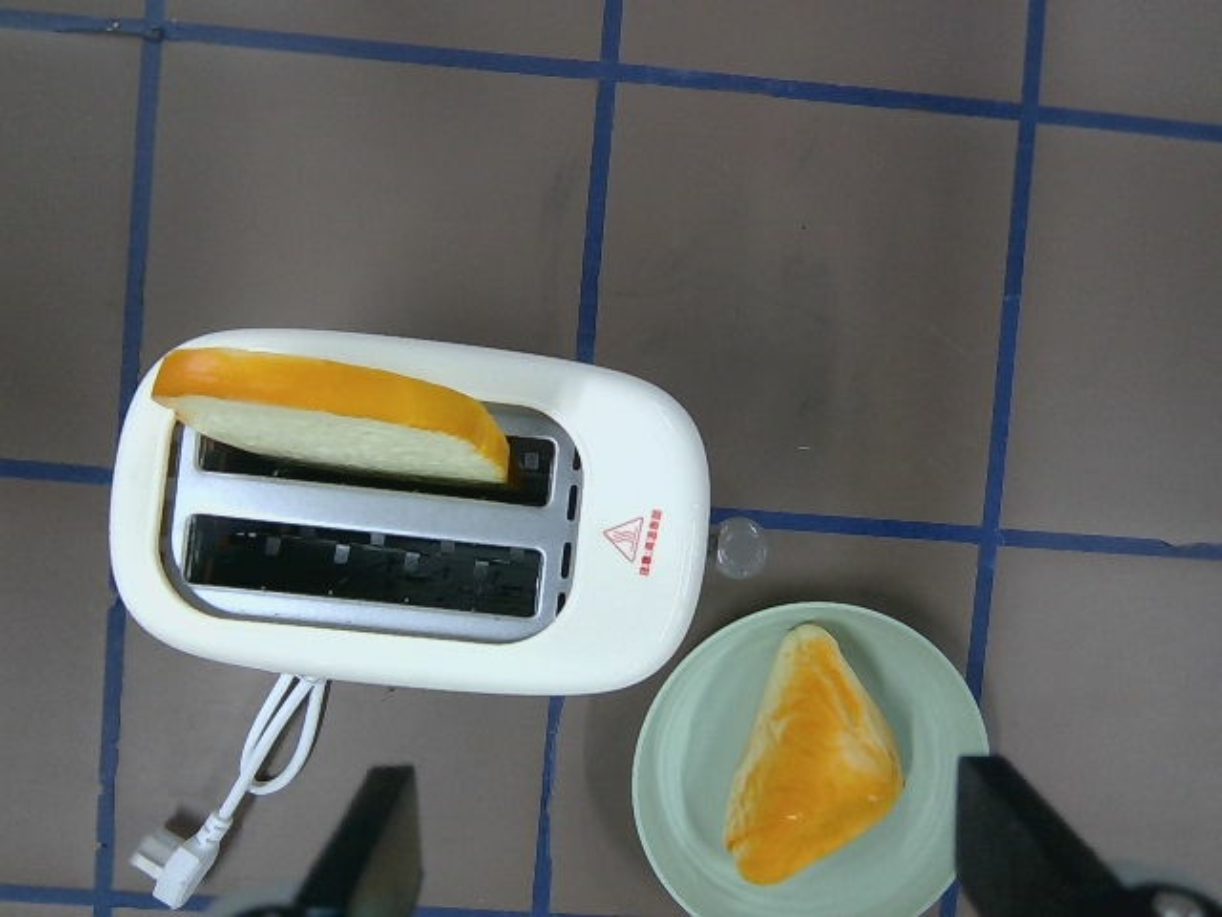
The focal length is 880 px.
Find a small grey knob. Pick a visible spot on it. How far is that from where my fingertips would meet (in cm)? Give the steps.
Where the fingertips would meet: pixel (681, 785), depth ≈ 16.0 cm
Small grey knob: pixel (739, 549), depth ≈ 35.6 cm
Forward = object depth − fingertip depth = 35.6 − 16.0 = 19.6 cm
Right of the fingertips ≈ 3.7 cm
Down from the fingertips ≈ -2.1 cm
Straight-line distance = √(forward² + right² + down²) = √(19.6² + 3.7² + (-2.1)²) = 20.1 cm
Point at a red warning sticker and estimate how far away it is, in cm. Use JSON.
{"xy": [629, 537], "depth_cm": 33.3}
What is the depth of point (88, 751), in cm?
49.1
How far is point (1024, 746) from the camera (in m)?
0.522
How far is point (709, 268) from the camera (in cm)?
49.7
